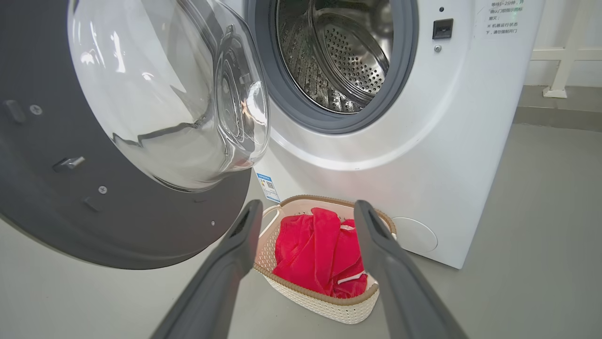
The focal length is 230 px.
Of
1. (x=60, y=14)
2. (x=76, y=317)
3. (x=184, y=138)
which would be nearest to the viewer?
(x=60, y=14)

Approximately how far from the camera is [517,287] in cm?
45.1

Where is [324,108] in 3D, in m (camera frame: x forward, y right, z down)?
(0.548, 0.054, -0.193)

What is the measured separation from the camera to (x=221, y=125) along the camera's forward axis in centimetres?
30.1

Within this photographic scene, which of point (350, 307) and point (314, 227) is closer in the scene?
point (350, 307)

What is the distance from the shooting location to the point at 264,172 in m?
0.713

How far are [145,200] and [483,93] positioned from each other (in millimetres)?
421

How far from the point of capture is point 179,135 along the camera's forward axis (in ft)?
0.846

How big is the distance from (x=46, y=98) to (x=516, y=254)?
2.589 ft

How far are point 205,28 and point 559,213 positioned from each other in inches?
33.88

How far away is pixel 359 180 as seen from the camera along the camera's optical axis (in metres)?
0.497

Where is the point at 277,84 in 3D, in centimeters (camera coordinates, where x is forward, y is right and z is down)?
(52.5, -5.6, -23.9)

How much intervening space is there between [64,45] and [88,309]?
0.803 meters

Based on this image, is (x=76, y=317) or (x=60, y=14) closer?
(x=60, y=14)

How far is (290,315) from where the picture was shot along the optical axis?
51.7cm

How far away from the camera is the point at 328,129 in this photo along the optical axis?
1.610 feet

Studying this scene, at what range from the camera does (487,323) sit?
0.417m

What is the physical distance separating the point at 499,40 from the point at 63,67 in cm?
42.5

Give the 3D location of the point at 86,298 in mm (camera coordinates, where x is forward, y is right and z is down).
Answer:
(689, -668, 338)

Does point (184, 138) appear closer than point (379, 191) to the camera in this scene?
Yes

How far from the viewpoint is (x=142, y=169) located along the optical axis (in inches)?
9.62

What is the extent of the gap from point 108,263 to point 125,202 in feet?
0.216

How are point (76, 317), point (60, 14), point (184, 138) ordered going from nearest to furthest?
1. point (60, 14)
2. point (184, 138)
3. point (76, 317)
